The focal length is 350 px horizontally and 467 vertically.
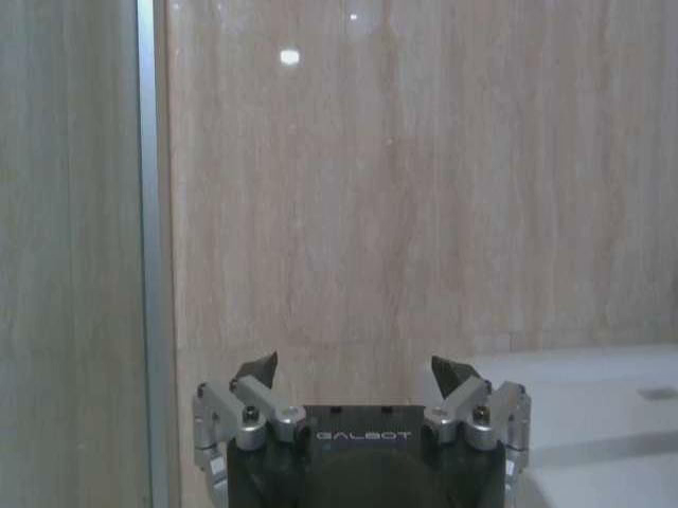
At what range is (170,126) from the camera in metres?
0.507

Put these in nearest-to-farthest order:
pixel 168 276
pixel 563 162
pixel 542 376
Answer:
pixel 542 376 < pixel 168 276 < pixel 563 162

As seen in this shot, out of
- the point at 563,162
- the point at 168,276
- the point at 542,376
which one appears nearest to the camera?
the point at 542,376

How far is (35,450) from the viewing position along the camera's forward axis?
1.783 feet

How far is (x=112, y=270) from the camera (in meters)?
0.465

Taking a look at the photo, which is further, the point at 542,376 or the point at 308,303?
the point at 308,303

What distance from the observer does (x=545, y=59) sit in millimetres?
589

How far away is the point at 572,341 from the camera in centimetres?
60.3

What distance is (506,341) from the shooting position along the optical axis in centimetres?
58.4

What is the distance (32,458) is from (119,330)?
26.7 centimetres

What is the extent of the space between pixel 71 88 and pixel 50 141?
0.233ft

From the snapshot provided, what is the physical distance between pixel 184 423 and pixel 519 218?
0.588 m

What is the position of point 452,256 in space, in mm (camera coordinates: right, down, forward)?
(180, -7, 569)

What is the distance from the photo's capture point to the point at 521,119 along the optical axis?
1.919 feet

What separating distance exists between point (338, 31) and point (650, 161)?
58.6 centimetres

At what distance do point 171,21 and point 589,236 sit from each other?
737mm

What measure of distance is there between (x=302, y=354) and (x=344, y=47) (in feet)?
1.199

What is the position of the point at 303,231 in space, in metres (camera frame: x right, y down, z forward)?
(-0.062, -0.036, 0.531)

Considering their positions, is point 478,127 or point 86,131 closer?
point 86,131

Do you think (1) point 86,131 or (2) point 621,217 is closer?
(1) point 86,131

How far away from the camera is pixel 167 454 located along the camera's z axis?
19.39 inches

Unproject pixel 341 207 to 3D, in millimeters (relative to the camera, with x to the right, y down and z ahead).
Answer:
(-3, -64, 540)

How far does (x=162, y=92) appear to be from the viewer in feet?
1.608
